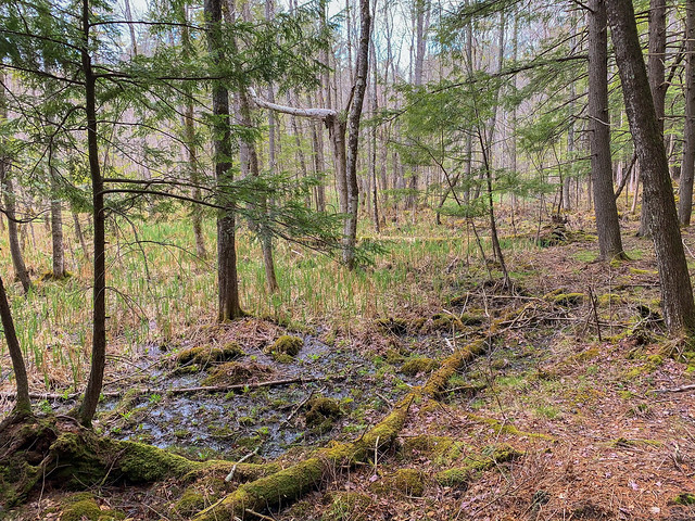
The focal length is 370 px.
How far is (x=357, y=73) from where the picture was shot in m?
7.43

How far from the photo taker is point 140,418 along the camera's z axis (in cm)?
365

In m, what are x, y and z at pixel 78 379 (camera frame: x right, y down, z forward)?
(-3.09, 1.37, 4.25)

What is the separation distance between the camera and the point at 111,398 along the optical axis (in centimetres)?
403

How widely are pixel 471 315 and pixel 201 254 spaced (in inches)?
255

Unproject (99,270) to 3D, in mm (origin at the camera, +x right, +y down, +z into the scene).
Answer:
(-1777, 74, 2645)

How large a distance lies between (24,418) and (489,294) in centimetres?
619

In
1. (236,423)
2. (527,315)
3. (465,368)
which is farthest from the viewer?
(527,315)

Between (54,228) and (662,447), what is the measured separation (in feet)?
32.0

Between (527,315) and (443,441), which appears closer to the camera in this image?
(443,441)

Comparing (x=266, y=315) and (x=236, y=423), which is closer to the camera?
(x=236, y=423)

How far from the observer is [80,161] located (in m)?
3.00

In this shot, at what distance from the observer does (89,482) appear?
2.40 m

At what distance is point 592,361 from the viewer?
3.75m

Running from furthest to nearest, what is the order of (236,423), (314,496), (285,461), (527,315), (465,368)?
1. (527,315)
2. (465,368)
3. (236,423)
4. (285,461)
5. (314,496)

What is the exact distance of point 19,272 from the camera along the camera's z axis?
6.91 m

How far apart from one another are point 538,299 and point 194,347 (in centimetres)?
507

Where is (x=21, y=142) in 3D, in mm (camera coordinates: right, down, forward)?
(-2340, -845, 2648)

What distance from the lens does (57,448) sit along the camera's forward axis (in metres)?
2.33

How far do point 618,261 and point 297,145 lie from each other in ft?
40.4

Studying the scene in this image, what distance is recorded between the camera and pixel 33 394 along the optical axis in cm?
389

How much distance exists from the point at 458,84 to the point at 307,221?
5062mm

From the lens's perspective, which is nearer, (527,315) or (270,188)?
(270,188)
